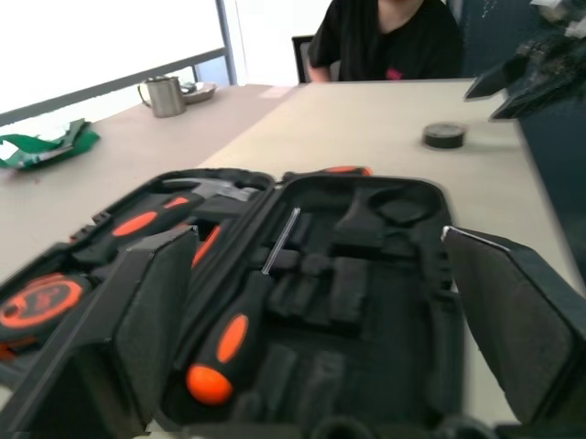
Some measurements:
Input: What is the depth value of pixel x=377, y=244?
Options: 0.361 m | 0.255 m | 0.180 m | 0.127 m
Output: 0.255 m
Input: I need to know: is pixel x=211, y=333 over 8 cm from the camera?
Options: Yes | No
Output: Yes
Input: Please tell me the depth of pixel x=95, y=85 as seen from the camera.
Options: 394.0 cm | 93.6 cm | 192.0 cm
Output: 93.6 cm
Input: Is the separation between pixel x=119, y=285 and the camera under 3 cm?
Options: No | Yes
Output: No
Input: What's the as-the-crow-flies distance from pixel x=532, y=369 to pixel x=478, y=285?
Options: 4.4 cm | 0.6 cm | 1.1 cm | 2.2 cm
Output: 2.2 cm
